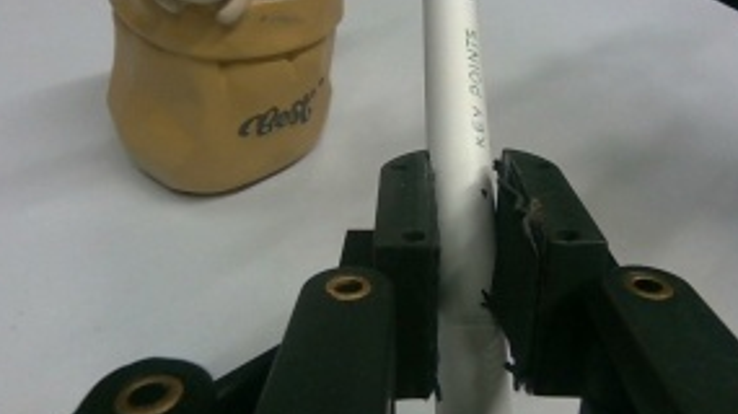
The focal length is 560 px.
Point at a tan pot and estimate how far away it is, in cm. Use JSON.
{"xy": [218, 97], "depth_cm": 18.3}
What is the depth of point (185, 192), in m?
0.213
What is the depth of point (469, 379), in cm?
8.1
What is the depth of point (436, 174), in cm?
9.4
